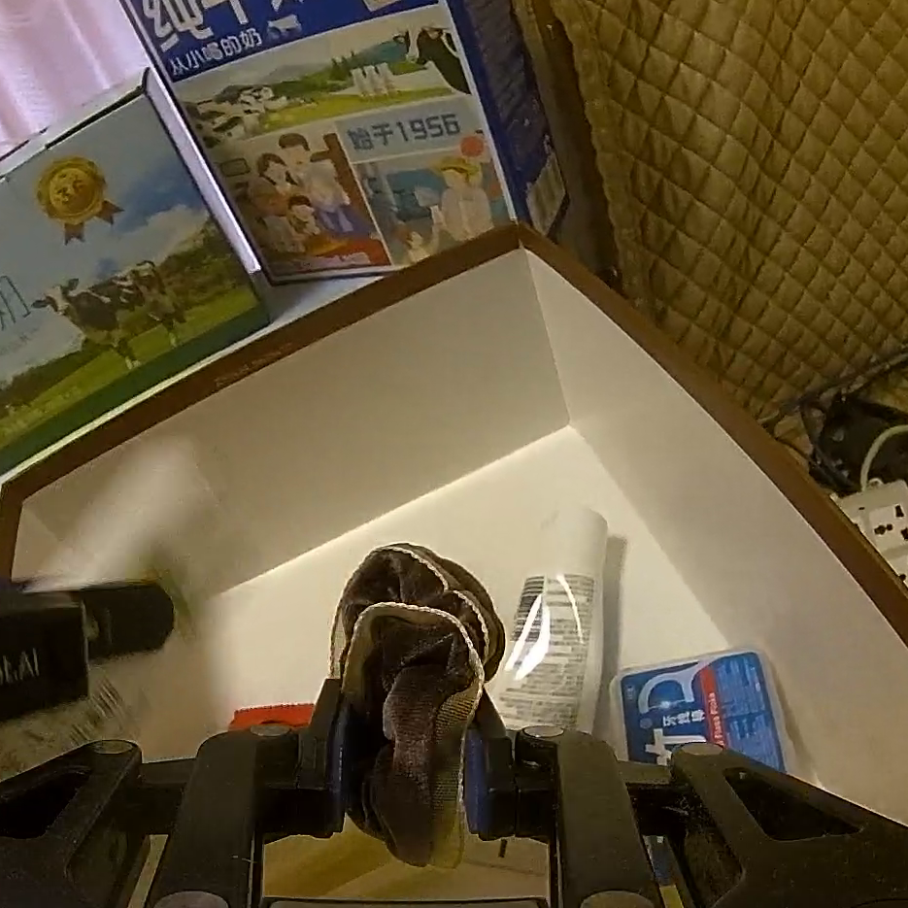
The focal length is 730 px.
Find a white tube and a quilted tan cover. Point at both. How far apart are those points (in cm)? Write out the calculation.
White tube: pixel (548, 680), depth: about 25.7 cm
Quilted tan cover: pixel (763, 57), depth: about 42.6 cm
Offset in the image plane: about 47.7 cm
Depth offset = 42.6 - 25.7 = 16.9 cm
Straight-line distance = sqrt(offset in the image plane^2 + depth offset^2) = sqrt(47.7^2 + 16.9^2) = 50.6 cm
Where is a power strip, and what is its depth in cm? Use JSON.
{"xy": [882, 514], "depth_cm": 49.9}
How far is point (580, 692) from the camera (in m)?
0.252
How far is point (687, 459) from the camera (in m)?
0.222
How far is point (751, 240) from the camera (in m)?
0.530
